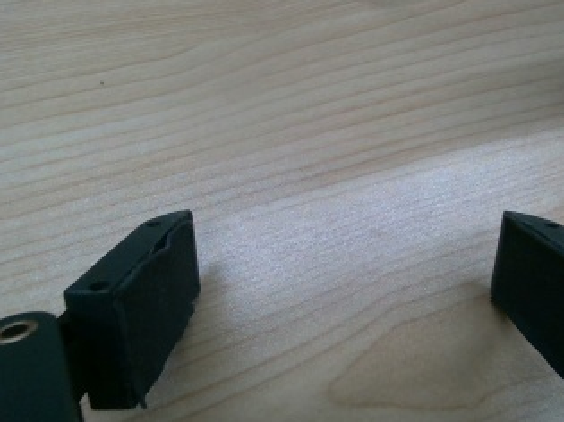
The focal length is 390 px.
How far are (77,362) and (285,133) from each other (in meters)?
0.089

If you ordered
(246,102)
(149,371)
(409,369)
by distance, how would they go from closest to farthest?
(149,371)
(409,369)
(246,102)

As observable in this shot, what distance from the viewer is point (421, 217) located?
0.364ft

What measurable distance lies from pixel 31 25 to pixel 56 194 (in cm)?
8.7

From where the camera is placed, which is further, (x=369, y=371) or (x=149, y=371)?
(x=369, y=371)

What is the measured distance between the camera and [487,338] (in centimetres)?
9.3

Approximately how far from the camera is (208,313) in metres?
0.101

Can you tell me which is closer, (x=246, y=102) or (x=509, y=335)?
(x=509, y=335)

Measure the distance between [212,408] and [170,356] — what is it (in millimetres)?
16

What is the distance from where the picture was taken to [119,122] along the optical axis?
0.135m

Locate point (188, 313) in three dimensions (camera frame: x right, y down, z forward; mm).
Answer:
(-22, 24, 94)

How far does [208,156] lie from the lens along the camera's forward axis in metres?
0.126

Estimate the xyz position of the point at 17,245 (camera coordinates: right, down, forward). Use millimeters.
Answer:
(-74, 10, 114)

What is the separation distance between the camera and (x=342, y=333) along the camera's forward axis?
0.317ft

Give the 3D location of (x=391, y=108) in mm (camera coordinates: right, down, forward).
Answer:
(38, -36, 132)

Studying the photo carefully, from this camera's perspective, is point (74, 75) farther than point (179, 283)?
Yes

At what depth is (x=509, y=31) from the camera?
0.148m

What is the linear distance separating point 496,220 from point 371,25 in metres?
0.093

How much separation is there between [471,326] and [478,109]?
75 mm

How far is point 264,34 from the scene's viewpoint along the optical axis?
0.504ft

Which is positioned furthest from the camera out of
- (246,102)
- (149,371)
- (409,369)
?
(246,102)

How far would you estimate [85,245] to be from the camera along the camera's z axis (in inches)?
4.44

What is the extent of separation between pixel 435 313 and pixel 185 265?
63 millimetres
